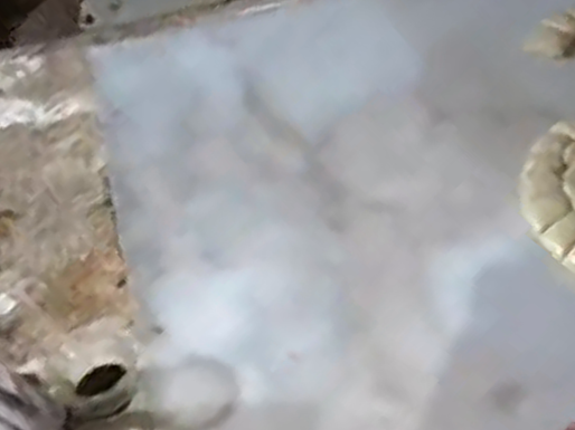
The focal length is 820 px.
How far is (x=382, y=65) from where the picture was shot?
1237 mm

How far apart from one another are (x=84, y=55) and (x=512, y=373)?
30.62 inches

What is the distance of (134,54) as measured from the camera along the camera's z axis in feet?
3.820

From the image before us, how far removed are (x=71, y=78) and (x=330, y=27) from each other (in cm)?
37.9

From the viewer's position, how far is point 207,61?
47.16 inches

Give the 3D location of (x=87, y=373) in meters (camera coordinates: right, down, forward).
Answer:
(-0.186, 0.149, 0.782)

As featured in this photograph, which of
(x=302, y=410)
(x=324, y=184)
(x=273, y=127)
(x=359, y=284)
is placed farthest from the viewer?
(x=273, y=127)

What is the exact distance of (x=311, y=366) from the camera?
0.782m

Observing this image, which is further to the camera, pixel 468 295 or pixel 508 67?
pixel 508 67

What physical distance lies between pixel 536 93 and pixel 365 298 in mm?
474

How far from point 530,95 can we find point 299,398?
60.1cm

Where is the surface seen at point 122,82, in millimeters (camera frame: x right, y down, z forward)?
(-226, -184, 1169)

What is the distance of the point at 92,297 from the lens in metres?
0.887

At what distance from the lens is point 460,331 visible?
2.638 feet

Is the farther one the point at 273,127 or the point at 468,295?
the point at 273,127

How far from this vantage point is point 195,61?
1.185 m

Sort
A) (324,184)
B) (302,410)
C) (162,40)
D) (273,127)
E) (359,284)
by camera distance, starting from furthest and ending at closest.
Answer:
(162,40)
(273,127)
(324,184)
(359,284)
(302,410)

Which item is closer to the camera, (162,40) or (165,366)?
(165,366)

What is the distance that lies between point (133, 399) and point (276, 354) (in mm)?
140

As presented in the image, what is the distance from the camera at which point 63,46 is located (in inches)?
48.49

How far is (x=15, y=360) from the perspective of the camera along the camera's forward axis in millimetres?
831

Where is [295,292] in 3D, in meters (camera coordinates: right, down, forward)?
(0.009, 0.082, 0.869)

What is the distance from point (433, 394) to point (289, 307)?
0.183 metres
